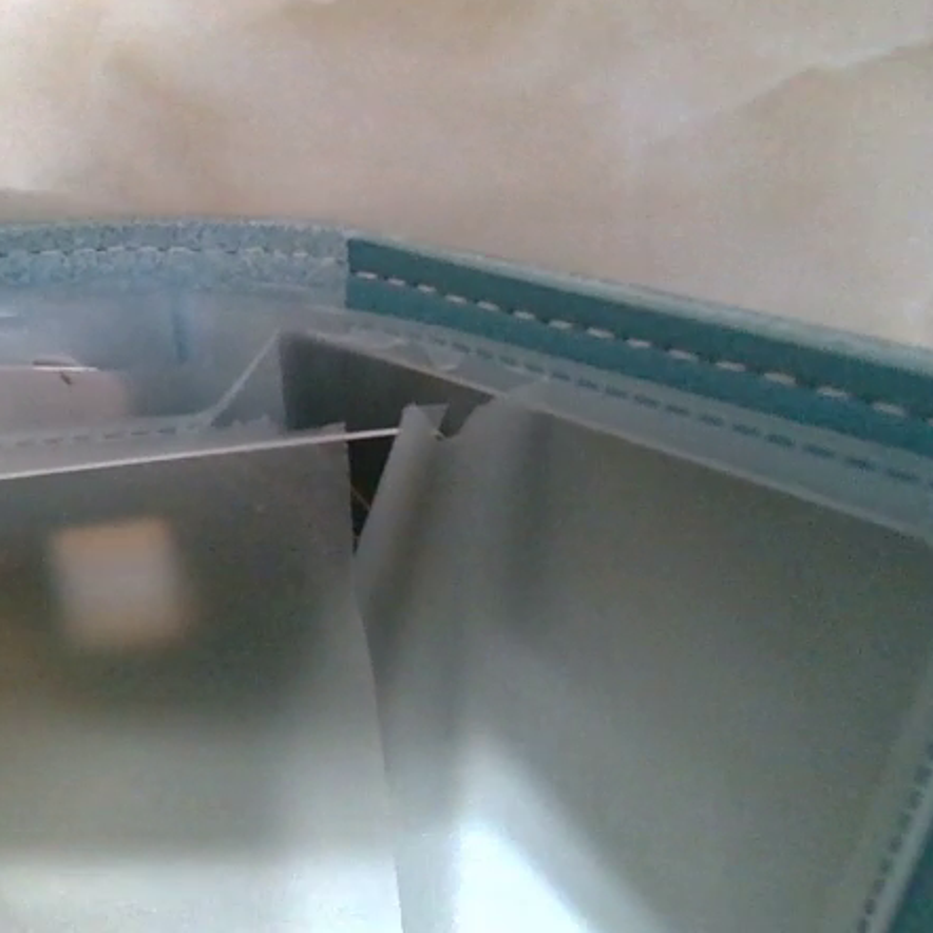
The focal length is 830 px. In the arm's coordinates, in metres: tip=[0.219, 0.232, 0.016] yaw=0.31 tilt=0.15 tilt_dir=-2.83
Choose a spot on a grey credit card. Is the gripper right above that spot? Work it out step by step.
Grey credit card: at (100, 722)
Spot straight below the gripper: (359, 734)
Gap right in the picture ~ -0.029 m
Gap up in the picture ~ 0.002 m
Picture right, in the arm's axes = (cos(yaw), sin(yaw)) = (cos(0.31), sin(0.31)) = (0.952, 0.305)
Picture up, in the arm's axes = (-sin(yaw), cos(yaw)) = (-0.305, 0.952)
Move = gap right * picture right + gap up * picture up = -0.029 * (0.952, 0.305) + 0.002 * (-0.305, 0.952) = (-0.028, -0.007) m
Target = tip + move = (0.219, 0.232) + (-0.028, -0.007) = (0.191, 0.225) m
Length of the move = sqrt((-0.028)**2 + (-0.007)**2) = 0.029 m
Lined up (within 0.02 m)? 0.029 >= 0.02, so no
